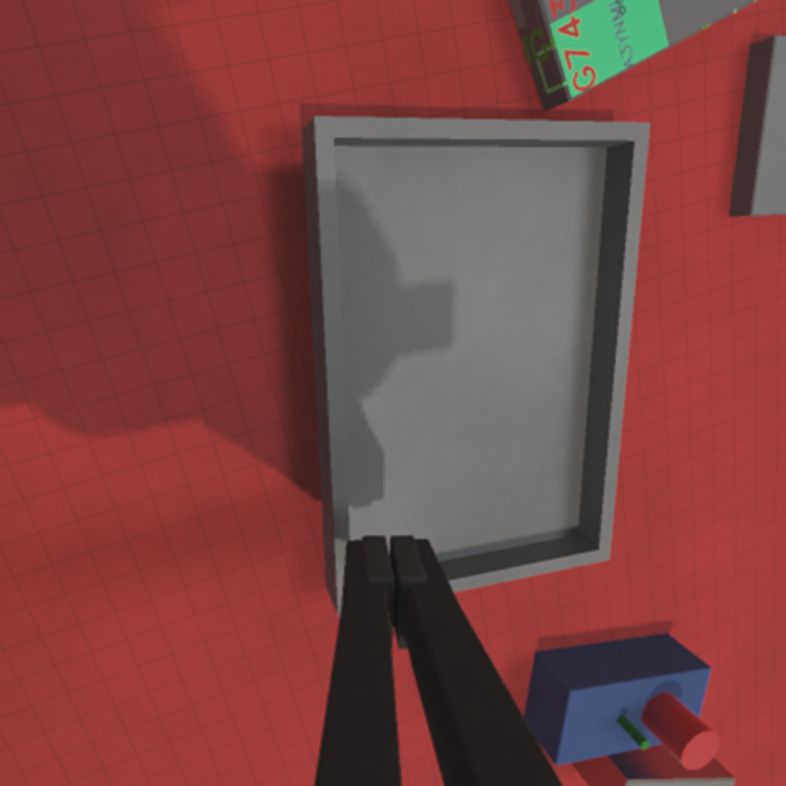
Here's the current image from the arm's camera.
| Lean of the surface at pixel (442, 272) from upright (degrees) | 90° |
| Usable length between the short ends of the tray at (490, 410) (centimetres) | 14 cm |
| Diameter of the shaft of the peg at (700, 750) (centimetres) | 2 cm |
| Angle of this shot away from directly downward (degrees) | 25° |
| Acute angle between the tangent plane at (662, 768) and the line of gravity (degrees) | 0° |
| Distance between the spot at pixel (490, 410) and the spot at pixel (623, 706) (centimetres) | 14 cm |
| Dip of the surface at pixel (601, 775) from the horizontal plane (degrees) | 90° |
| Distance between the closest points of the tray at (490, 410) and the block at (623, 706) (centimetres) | 5 cm |
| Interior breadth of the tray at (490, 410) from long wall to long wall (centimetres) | 10 cm |
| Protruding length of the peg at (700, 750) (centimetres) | 2 cm |
